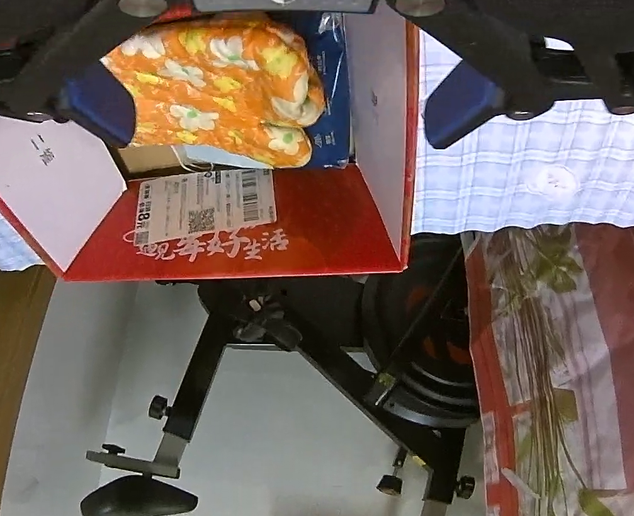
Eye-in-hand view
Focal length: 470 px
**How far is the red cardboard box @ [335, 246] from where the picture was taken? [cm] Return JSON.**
{"value_cm": 37.4}

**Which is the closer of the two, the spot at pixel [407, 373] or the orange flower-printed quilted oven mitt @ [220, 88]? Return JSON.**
{"value": "orange flower-printed quilted oven mitt @ [220, 88]"}

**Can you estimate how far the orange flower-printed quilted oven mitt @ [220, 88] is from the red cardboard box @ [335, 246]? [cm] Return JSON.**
{"value_cm": 15.7}

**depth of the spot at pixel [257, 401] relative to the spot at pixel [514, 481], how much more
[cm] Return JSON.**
{"value_cm": 52.1}

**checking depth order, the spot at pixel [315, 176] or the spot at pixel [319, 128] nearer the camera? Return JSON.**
{"value": "spot at pixel [319, 128]"}

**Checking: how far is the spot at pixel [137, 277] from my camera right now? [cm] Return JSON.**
{"value_cm": 37.9}

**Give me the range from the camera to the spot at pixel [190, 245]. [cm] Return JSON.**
{"value_cm": 38.8}

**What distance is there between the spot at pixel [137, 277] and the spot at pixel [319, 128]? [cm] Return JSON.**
{"value_cm": 19.5}

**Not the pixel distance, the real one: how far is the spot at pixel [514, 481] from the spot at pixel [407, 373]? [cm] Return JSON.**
{"value_cm": 36.5}

